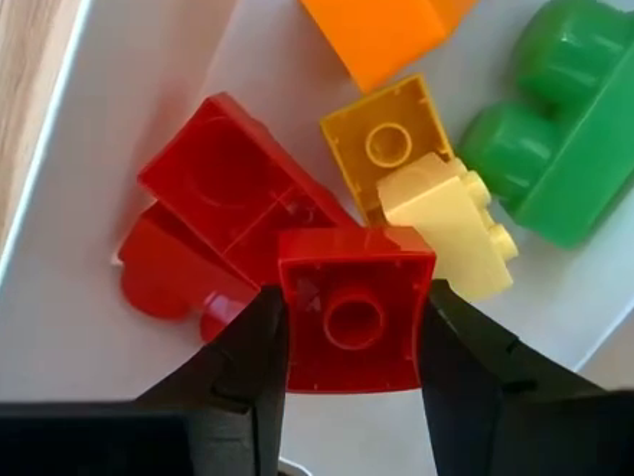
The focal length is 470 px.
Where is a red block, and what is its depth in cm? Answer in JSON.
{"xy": [356, 271], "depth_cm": 9.6}
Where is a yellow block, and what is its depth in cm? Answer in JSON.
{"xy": [432, 194], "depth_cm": 11.0}
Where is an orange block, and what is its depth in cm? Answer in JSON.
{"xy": [388, 5], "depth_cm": 8.2}
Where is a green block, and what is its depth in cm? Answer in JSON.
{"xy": [615, 65], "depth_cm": 11.4}
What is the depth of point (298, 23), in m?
0.144
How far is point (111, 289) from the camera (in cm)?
14.1
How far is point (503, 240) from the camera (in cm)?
11.4
